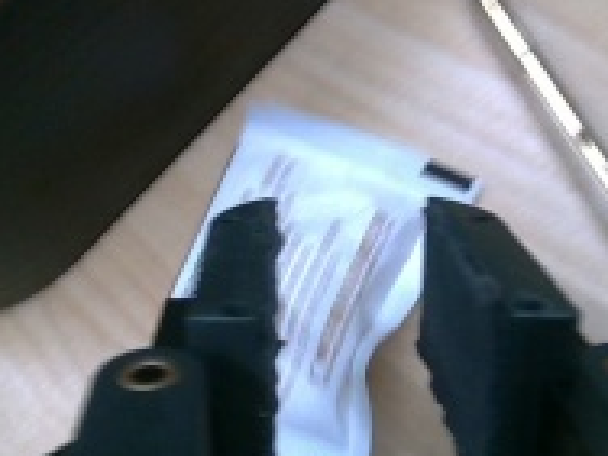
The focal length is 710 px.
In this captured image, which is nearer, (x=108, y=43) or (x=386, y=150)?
(x=108, y=43)

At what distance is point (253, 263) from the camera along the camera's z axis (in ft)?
0.269

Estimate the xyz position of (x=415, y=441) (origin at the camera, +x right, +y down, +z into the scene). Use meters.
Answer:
(0.020, 0.039, 0.129)

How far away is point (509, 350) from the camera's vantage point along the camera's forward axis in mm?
72

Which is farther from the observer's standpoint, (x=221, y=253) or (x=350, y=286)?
(x=350, y=286)

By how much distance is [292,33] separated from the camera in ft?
0.535

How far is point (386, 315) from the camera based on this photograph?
0.402 feet

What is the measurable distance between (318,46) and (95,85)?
0.059 m

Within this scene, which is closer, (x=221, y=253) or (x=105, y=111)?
(x=221, y=253)

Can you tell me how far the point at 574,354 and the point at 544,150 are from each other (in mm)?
81

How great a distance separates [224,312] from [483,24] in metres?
0.112

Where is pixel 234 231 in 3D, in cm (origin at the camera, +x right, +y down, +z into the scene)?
(-0.9, 0.0, 8.9)

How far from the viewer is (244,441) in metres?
0.074

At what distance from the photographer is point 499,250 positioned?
0.276ft

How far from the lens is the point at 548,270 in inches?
5.32

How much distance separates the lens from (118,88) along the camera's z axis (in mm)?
129

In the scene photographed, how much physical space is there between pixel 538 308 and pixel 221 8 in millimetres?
93

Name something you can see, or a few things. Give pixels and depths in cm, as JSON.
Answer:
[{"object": "small white packet", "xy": [341, 163], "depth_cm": 14.9}]
